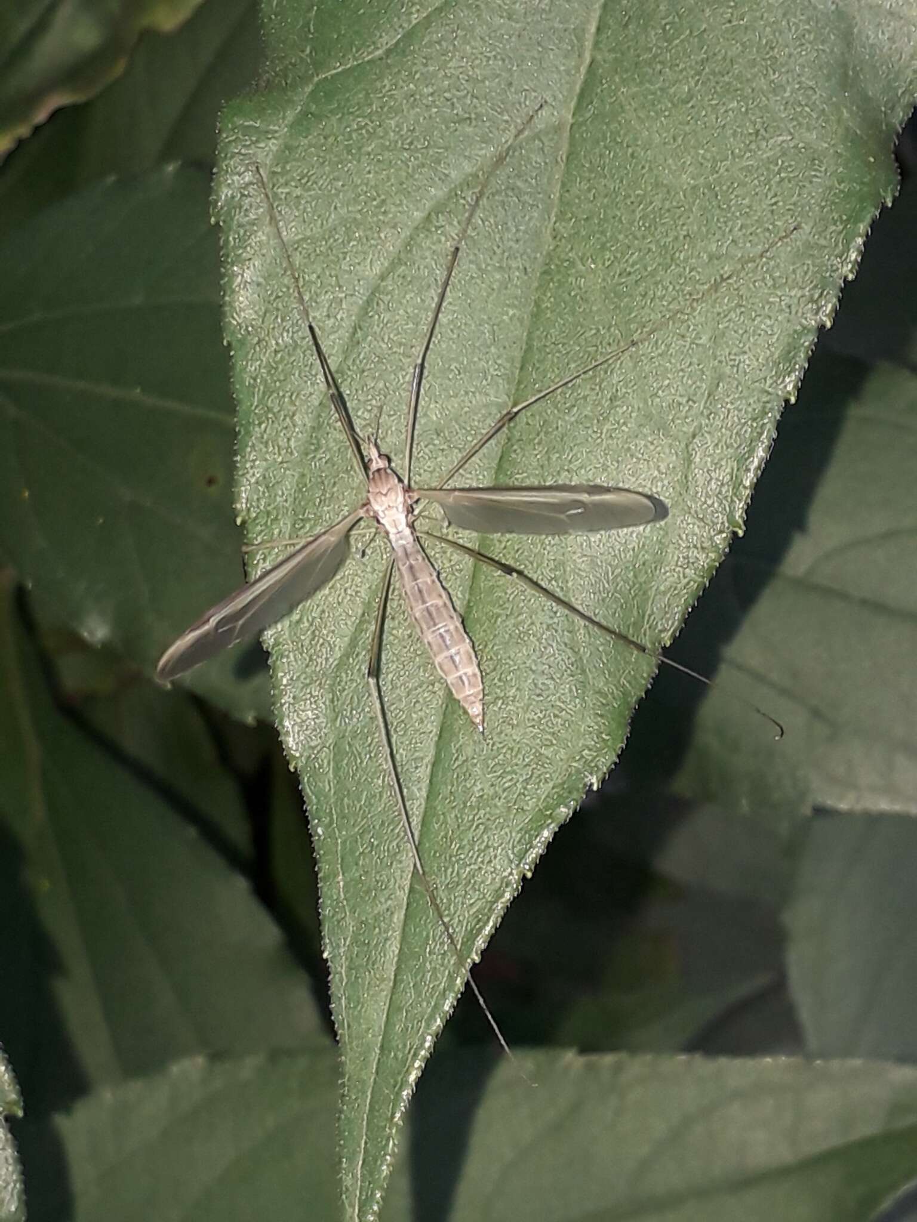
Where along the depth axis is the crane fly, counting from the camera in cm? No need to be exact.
Close to 13 cm.
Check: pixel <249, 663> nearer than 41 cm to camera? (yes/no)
yes
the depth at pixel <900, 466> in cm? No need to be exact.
The camera is 17 cm from pixel <900, 466>.
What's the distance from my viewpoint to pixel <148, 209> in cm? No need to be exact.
I'd estimate 17 cm.
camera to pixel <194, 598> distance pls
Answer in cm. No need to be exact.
Its depth is about 17 cm.
